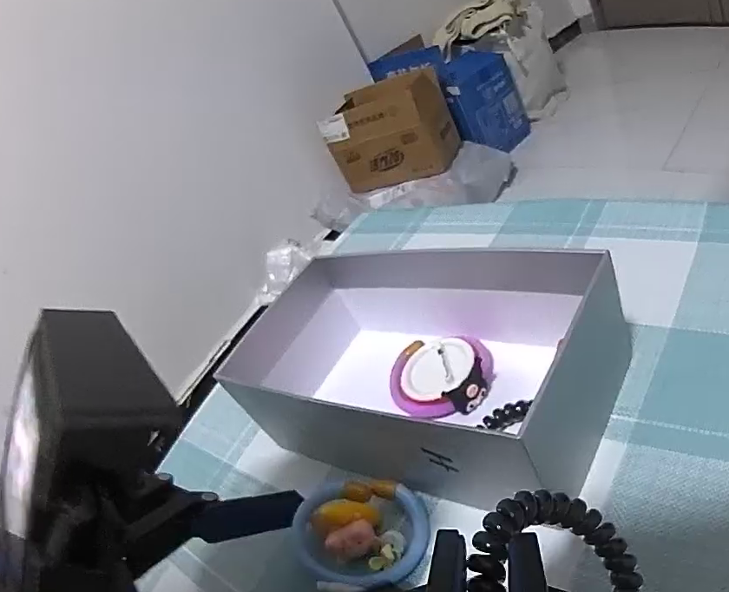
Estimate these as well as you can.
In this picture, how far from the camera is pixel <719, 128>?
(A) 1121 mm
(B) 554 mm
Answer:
A
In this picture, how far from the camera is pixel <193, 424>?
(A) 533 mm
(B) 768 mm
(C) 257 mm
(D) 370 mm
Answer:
D
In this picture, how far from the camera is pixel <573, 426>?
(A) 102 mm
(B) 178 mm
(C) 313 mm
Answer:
B
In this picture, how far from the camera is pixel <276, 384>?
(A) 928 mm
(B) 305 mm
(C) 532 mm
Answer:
B
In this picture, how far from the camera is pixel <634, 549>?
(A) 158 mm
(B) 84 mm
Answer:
A
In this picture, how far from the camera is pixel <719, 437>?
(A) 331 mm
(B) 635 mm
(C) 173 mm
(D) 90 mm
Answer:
C
